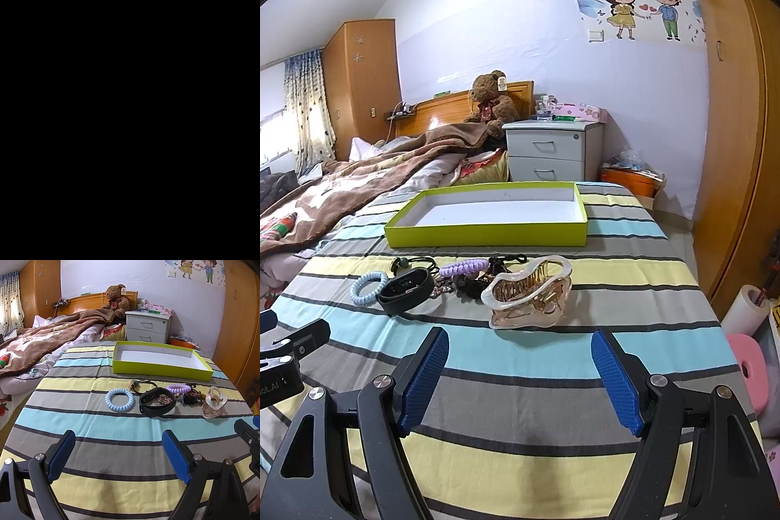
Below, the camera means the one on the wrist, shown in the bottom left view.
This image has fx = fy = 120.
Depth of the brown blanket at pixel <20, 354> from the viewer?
55.4 centimeters
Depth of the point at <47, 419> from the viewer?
17.5 centimeters
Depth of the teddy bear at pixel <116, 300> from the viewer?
105.6 centimeters
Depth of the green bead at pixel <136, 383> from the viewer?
25.3 centimeters
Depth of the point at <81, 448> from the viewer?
14.6 centimeters
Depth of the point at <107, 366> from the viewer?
31.0 centimeters
